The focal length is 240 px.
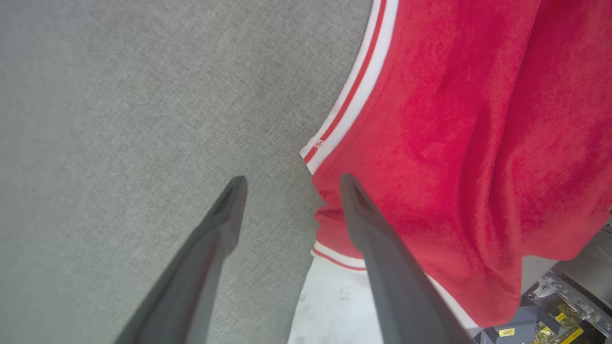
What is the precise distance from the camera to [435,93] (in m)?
0.143

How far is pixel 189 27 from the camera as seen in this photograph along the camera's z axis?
0.142 meters

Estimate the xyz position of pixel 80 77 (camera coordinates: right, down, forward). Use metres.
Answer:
(-0.156, -0.061, 0.154)

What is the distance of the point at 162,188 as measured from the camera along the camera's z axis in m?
0.161

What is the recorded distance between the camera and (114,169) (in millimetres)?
162

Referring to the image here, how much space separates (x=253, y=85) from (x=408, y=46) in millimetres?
97

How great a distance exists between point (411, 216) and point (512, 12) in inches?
5.30

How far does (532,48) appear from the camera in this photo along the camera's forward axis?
0.127m

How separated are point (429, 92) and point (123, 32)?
20.1 centimetres

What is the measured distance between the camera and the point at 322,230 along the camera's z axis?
0.158 m

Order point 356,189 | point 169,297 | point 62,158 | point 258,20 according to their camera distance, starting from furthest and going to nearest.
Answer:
point 62,158 > point 258,20 > point 356,189 > point 169,297

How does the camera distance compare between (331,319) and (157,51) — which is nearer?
(157,51)

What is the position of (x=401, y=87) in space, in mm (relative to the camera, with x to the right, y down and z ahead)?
(59, -47, 141)

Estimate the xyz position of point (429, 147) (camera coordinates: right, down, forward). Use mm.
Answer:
(80, -11, 148)

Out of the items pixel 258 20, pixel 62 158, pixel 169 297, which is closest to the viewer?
pixel 169 297

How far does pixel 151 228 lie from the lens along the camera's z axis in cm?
16.7

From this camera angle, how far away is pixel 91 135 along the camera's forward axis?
6.28 inches

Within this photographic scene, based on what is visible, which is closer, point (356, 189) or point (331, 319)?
point (356, 189)

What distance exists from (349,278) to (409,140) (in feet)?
0.353

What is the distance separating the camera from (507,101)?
130 mm

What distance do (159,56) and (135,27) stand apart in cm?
2.5

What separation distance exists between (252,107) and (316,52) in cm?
5.2

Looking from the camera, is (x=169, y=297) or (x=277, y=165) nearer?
(x=169, y=297)
